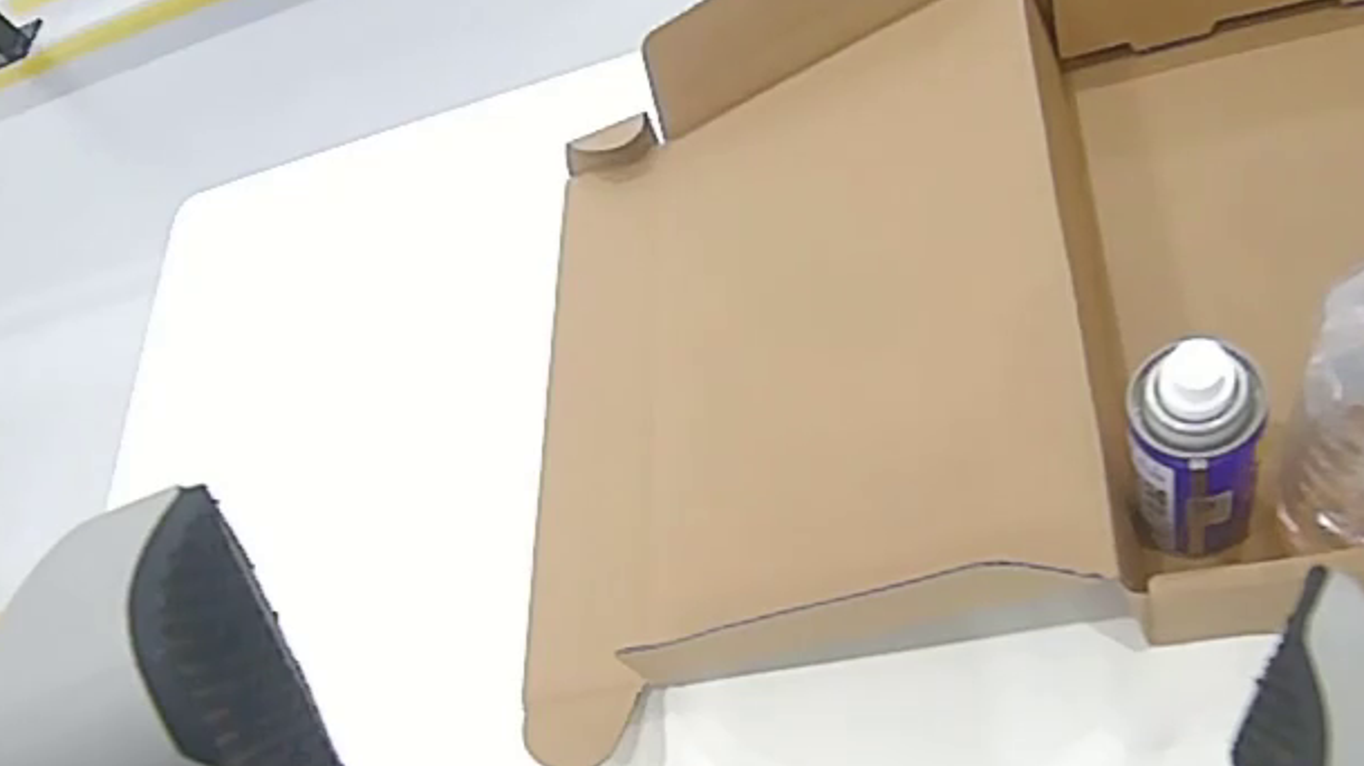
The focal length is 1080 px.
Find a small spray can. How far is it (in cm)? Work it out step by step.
Location: (1197, 406)
Edges: (1132, 447), (1259, 447)
Apparent size = 1259 - 1132 = 127 px
Real size: about 4.1 cm
Depth = focal length * real size / apparent size = 1080 * 4.1 / 127 = 34.9 cm
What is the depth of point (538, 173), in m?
0.62
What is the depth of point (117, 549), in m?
0.10
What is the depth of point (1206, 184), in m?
0.48
